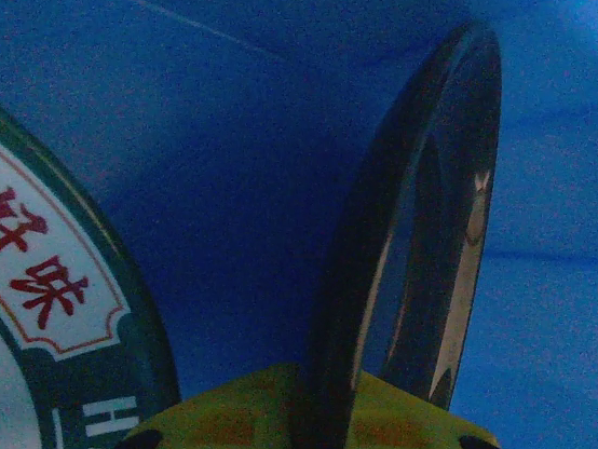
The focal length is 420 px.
Measured point to point, the white green-rimmed plate at pixel (23, 331) and the black plate at pixel (421, 213) are 4.5 inches apart.
Ranking the black plate at pixel (421, 213) and the white green-rimmed plate at pixel (23, 331) by depth, the farther comes out as the black plate.
The bin at pixel (228, 138) appears at a camera distance of 4.8 inches.
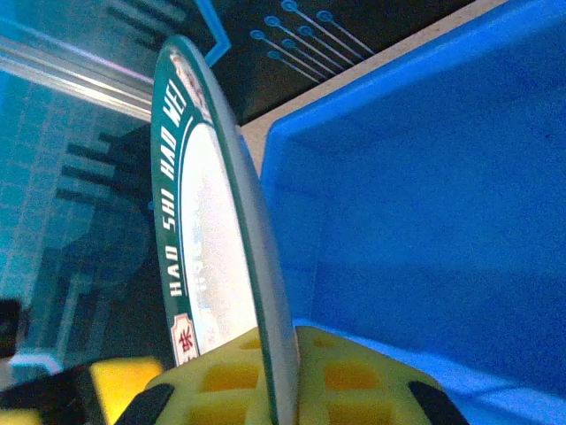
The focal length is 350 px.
Measured point to point, the spot at (44, 218) and the plate at pixel (222, 222) are 23.6 inches apart.
Ranking the spot at (524, 52) and the plate at pixel (222, 222) by depth, the farther comes out as the spot at (524, 52).
The spot at (530, 58) appears at a camera distance of 9.1 inches.
